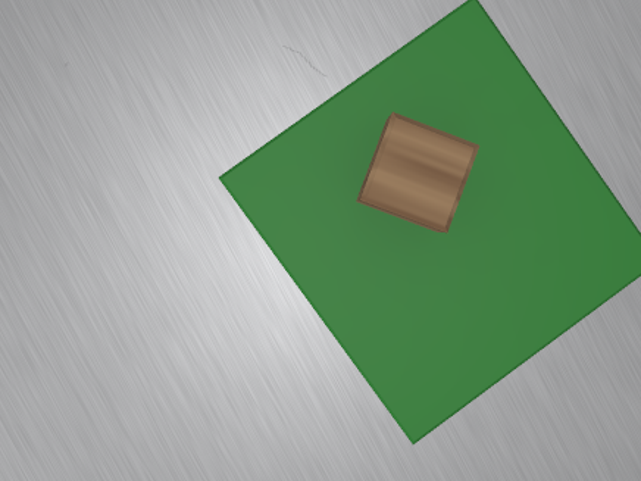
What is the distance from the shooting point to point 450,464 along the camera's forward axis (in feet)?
0.993

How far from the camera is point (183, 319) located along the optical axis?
301 mm

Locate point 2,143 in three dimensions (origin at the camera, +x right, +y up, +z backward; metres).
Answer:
(-0.084, 0.026, -0.299)

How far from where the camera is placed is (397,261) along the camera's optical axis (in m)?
0.276

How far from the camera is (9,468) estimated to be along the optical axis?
0.986 ft

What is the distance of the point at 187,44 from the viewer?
30.0 cm

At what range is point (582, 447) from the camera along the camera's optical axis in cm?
30.3

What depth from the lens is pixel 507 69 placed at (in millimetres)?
276

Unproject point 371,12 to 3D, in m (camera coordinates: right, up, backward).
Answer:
(0.014, 0.062, -0.301)

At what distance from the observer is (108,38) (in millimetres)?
299
